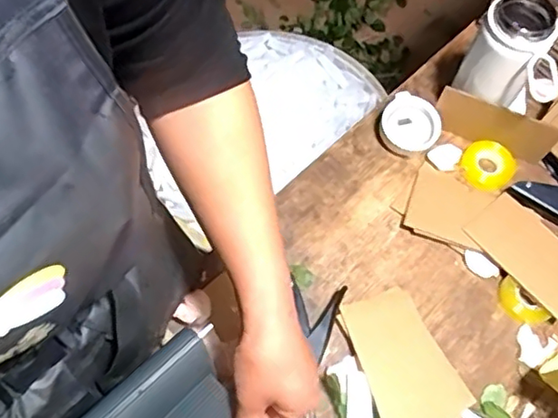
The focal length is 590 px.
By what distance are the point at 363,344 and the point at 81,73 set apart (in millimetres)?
420

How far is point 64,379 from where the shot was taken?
0.412 metres

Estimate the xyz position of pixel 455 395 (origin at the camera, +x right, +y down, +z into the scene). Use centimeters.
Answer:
(17.3, 18.3, 57.8)

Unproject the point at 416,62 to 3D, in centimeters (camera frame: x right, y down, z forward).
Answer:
(43.1, -46.0, 185.5)

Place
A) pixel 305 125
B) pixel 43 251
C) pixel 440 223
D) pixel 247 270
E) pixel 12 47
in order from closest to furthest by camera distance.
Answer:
pixel 12 47 → pixel 43 251 → pixel 247 270 → pixel 440 223 → pixel 305 125

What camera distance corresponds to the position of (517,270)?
2.046ft

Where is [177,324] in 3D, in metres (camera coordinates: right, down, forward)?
(-0.103, 0.117, 0.604)

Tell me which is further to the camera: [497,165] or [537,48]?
[497,165]

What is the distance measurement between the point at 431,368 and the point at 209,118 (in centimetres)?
34.4

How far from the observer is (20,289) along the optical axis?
0.855ft

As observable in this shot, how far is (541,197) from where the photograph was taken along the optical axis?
0.666 m

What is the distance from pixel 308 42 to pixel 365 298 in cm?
84.0

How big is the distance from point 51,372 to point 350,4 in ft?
5.586

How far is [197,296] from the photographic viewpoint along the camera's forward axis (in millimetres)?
612

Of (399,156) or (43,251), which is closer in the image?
(43,251)

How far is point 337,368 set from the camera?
1.924 ft

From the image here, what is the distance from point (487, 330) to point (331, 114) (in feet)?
2.291

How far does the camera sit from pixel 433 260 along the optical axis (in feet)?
2.153

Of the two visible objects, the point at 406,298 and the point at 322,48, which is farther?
the point at 322,48

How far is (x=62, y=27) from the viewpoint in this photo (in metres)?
0.252

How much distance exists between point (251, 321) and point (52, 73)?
0.852 feet

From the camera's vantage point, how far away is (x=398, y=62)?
6.011 ft

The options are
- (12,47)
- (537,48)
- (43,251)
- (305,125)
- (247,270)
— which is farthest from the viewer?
(305,125)
